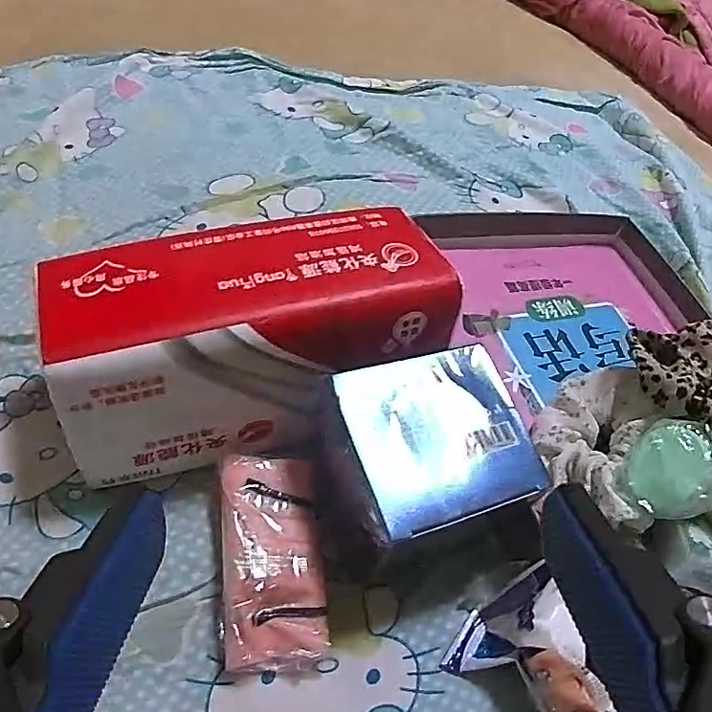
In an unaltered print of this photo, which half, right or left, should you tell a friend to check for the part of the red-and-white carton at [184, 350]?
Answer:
left
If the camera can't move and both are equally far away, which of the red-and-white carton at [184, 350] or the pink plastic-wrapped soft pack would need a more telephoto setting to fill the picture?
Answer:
the pink plastic-wrapped soft pack
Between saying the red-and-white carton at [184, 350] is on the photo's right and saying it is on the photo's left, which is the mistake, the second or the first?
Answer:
the first
